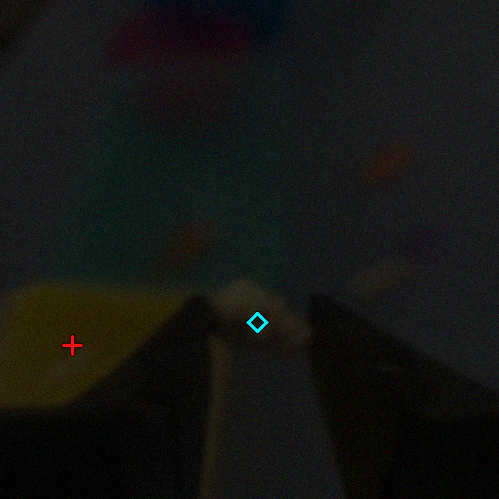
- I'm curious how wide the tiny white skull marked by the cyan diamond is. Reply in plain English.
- The estimated width of the tiny white skull marked by the cyan diamond is 1.4 cm.
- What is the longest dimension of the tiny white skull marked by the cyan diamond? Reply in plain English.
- Tip to tip, the tiny white skull marked by the cyan diamond measures about 2.4 cm.
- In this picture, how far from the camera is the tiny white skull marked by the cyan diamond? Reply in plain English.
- From where the picture was taken, the tiny white skull marked by the cyan diamond is about 10.2 cm away.
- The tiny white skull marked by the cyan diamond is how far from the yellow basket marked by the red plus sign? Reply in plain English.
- The 3D distance between the yellow basket marked by the red plus sign and the tiny white skull marked by the cyan diamond comes to 20.7 cm.
